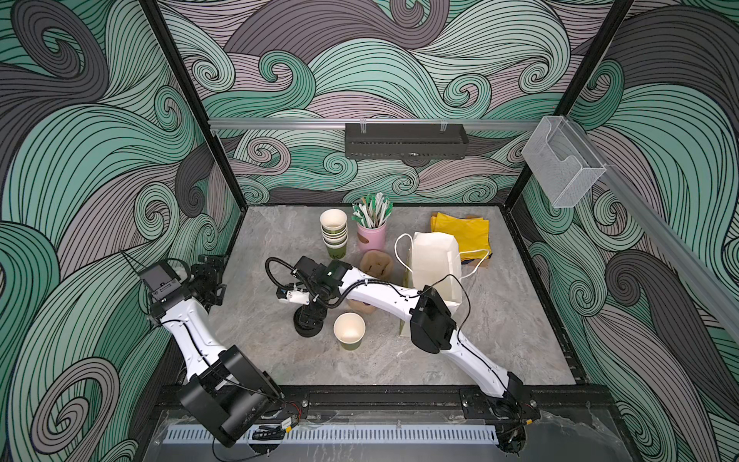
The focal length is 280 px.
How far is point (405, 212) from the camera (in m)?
1.21
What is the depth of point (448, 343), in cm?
59.7
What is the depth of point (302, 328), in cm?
83.3
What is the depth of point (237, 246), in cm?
110.0
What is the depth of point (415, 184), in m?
1.21
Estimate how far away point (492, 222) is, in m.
1.19
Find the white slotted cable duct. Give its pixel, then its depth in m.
(333, 434), 0.712 m
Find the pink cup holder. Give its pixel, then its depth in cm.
(368, 238), 99.4 cm
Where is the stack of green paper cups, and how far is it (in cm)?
(333, 223), 96.5 cm
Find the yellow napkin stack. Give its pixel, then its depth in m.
(473, 235), 1.077 m
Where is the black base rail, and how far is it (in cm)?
(446, 403), 76.0 cm
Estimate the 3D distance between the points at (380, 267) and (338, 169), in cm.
44.1
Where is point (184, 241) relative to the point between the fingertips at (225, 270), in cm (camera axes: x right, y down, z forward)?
-17.0, -7.6, 8.4
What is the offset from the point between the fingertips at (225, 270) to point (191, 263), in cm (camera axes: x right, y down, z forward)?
-17.0, -0.3, 12.1
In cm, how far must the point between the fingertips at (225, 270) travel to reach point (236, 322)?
21.1
